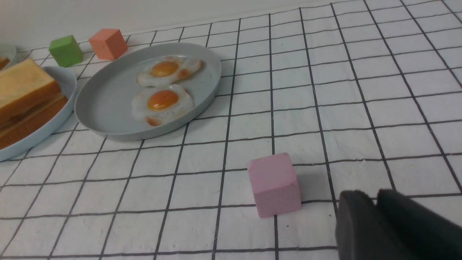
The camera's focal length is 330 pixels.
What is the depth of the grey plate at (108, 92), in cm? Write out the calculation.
Real size ≈ 18.4 cm
Opposite edges: (79, 120), (220, 65)
Size in pixels = √((220 − 79)² + (120 − 65)²) = 151 px
Distance = focal length × real size ÷ size in pixels = 330 × 18.4 ÷ 151 = 40.2 cm
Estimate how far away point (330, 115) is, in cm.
33.7
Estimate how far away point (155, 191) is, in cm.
31.0
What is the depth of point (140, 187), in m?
0.318
